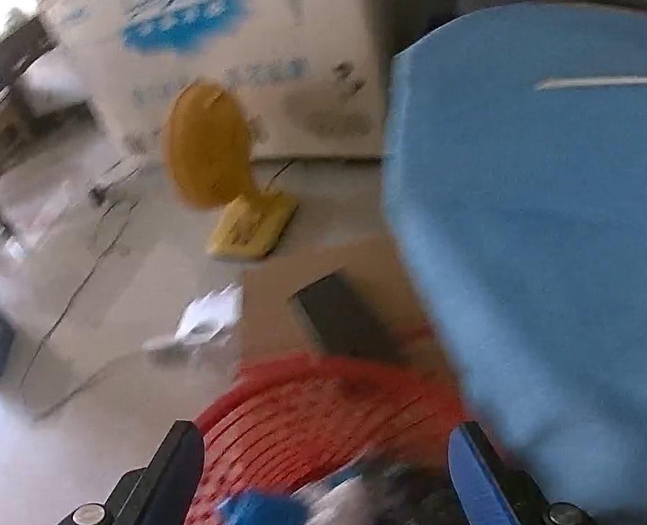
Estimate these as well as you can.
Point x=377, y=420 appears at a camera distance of 12.5 in.
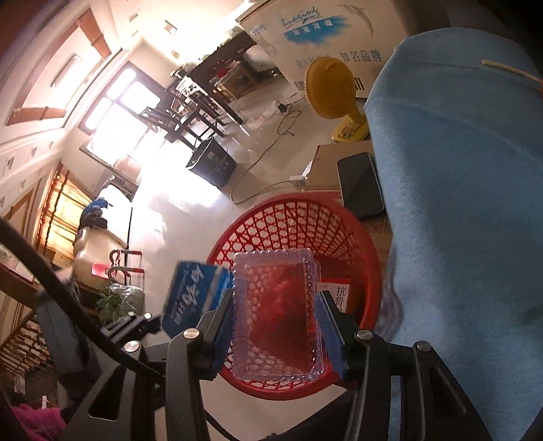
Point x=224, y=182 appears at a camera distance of 59.0 in.
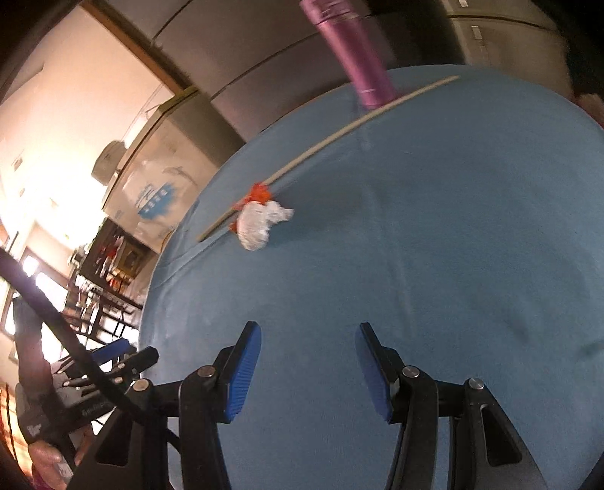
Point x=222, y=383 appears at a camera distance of 2.8 in.
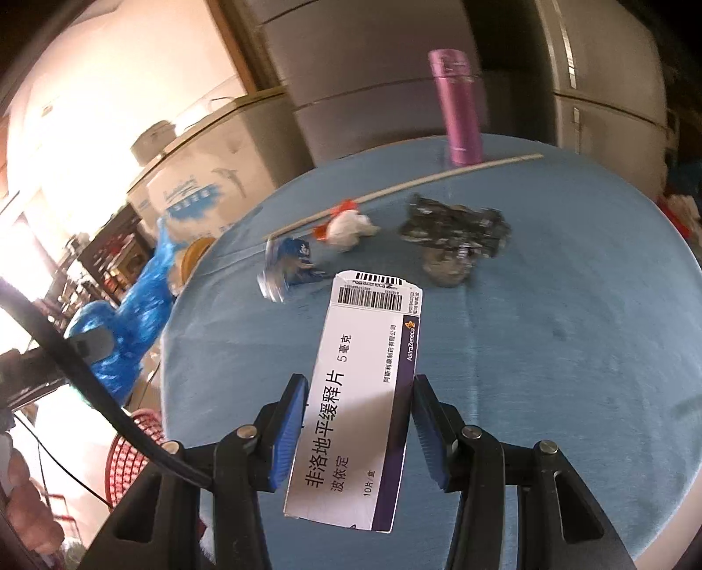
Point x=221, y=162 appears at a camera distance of 36.1 in.
